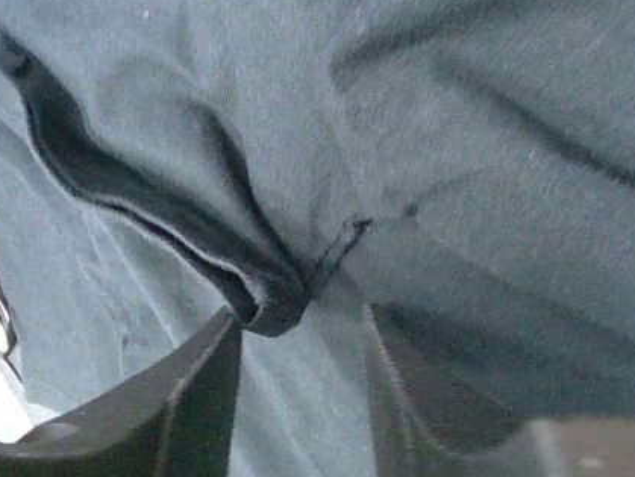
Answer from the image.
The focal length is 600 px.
Operator: Which sits further from the lens, the spot at pixel (114, 2) or the spot at pixel (543, 97)?
Robot: The spot at pixel (114, 2).
Operator: Does the spot at pixel (173, 470) lie beyond 3.8 centimetres of the camera?
Robot: Yes.
Operator: Which is the far one, the spot at pixel (479, 420) or the spot at pixel (25, 291)?
Robot: The spot at pixel (25, 291).
Operator: The spot at pixel (79, 188) closer than 28 centimetres to the lens?
Robot: Yes.
Operator: Tell me the distance from the viewpoint to the spot at pixel (191, 399).
Robot: Roughly 9.5 centimetres.
